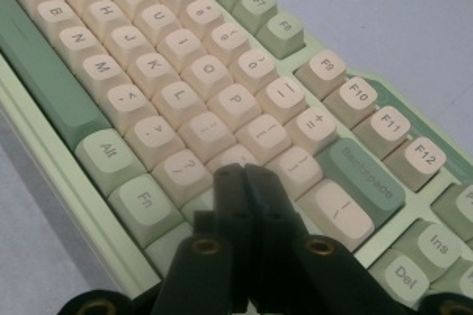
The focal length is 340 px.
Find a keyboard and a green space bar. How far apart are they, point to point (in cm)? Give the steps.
Keyboard: at (152, 88), depth ≈ 14.1 cm
Green space bar: at (69, 108), depth ≈ 12.8 cm
Gap in the image plane ≈ 3.1 cm
Depth gap = 14.1 − 12.8 = 1.3 cm
Total distance = √(gap in the image plane² + depth gap²) = √(3.1² + 1.3²) = 3.4 cm
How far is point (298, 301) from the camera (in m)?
0.069
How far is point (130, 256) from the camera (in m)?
0.114
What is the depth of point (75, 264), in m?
0.130
